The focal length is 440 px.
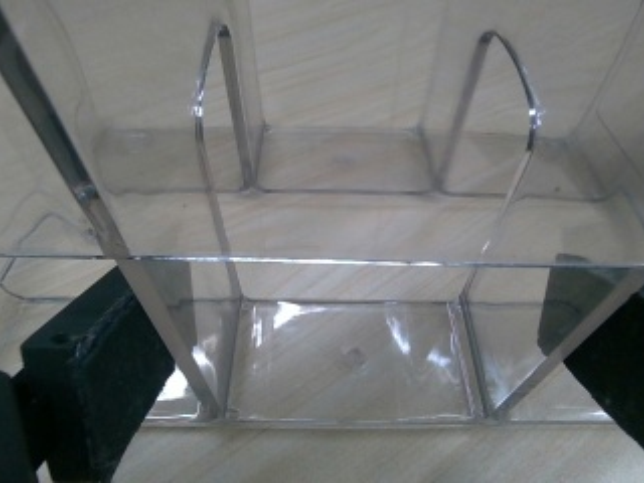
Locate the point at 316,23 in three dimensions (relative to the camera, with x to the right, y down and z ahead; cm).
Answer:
(-0.3, -15.6, 31.1)

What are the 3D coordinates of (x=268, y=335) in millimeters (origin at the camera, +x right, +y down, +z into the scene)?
(-18, 31, 146)

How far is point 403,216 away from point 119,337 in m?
0.138

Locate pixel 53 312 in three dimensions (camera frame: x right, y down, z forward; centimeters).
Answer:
(-9.5, 2.5, 15.6)

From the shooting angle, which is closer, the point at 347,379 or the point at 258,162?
the point at 347,379

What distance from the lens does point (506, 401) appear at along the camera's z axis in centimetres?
12.5

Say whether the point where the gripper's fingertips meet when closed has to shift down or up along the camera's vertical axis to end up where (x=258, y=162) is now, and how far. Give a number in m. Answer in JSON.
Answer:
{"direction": "up", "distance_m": 0.045}

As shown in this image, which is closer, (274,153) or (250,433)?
(250,433)

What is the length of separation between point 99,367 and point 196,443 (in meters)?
0.072

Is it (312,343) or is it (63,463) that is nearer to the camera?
(63,463)

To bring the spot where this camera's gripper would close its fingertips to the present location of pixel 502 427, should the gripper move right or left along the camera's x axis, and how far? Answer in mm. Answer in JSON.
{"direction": "right", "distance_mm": 42}

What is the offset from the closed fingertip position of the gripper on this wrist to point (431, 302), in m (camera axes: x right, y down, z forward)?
(0.028, 0.014, 0.043)

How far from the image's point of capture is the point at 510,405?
0.410 ft

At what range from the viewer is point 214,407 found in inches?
4.92

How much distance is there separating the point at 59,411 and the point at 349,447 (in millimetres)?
84

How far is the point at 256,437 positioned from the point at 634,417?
0.092 metres

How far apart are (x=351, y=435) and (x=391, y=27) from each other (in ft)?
0.914

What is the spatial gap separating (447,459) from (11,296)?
0.523 feet

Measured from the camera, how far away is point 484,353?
135 mm

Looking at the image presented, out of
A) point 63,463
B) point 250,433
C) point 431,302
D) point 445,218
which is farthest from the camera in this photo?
point 445,218

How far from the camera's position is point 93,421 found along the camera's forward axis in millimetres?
62

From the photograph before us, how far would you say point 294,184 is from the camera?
0.656 ft

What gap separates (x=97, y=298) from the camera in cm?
7.3

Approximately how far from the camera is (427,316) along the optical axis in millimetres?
152

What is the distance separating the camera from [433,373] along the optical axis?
0.138 m

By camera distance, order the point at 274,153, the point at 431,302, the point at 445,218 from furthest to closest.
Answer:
the point at 274,153 > the point at 445,218 > the point at 431,302

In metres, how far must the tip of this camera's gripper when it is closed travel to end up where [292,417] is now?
0.050
